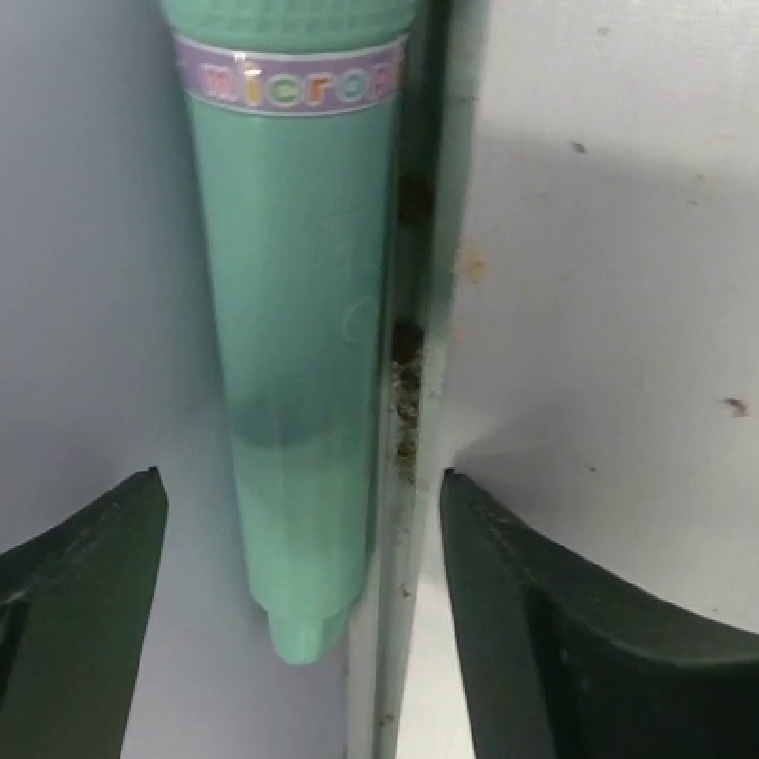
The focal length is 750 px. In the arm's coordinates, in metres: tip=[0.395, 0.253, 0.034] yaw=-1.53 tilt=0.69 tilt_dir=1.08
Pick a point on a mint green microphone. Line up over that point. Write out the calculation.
Mint green microphone: at (289, 23)
Spot straight below the gripper: (362, 442)
Gap right in the picture: about 0.003 m
Gap up in the picture: about 0.084 m
Picture right, in the arm's axes = (cos(yaw), sin(yaw)) = (cos(-1.53), sin(-1.53)) = (0.041, -0.999)
Picture up, in the arm's axes = (-sin(yaw), cos(yaw)) = (0.999, 0.041)
Move = gap right * picture right + gap up * picture up = 0.003 * (0.041, -0.999) + 0.084 * (0.999, 0.041) = (0.084, 0.000) m
New position = tip + move = (0.395, 0.253) + (0.084, 0.000) = (0.479, 0.253) m
Distance to move = sqrt(0.084^2 + 0.000^2) = 0.084 m
Already lined up (within 0.02 m)? 0.084 >= 0.02, so no
